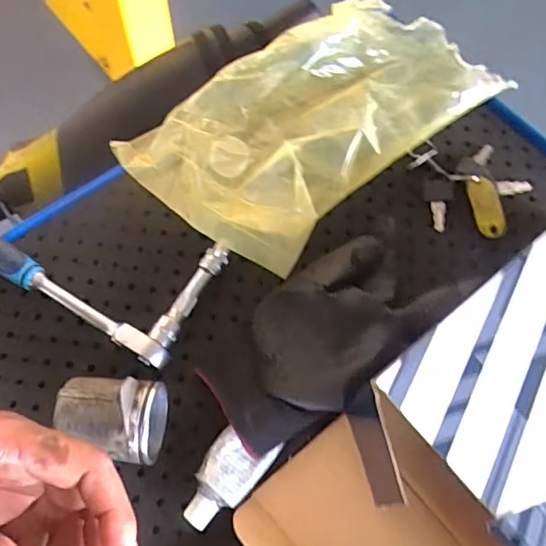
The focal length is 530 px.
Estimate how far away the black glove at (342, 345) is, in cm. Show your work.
Endpoints: (259, 457), (453, 283)
Real size ≈ 17.2 cm
Size in pixels = sqrt((453 - 259)^2 + (457 - 283)^2) = 261 px
Distance from the camera = focal length * real size / size in pixels = 530 * 17.2 / 261 = 34.9 cm
